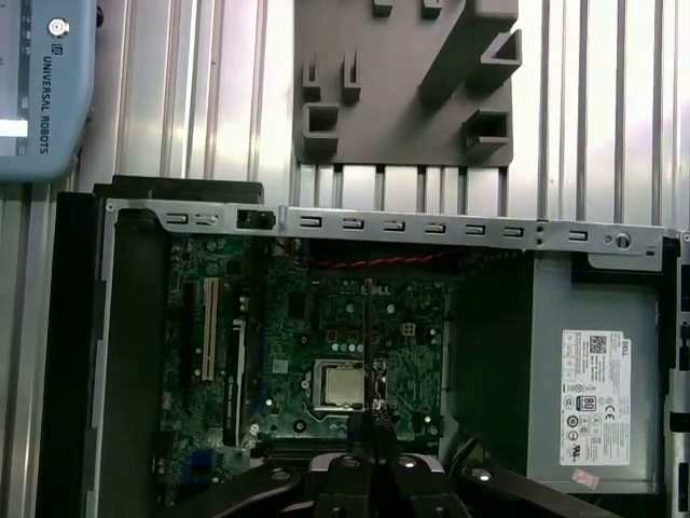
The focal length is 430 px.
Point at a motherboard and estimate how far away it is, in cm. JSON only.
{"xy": [272, 334], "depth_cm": 37.4}
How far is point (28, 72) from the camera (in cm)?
34.4
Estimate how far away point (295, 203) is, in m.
0.40
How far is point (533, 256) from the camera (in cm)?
24.9
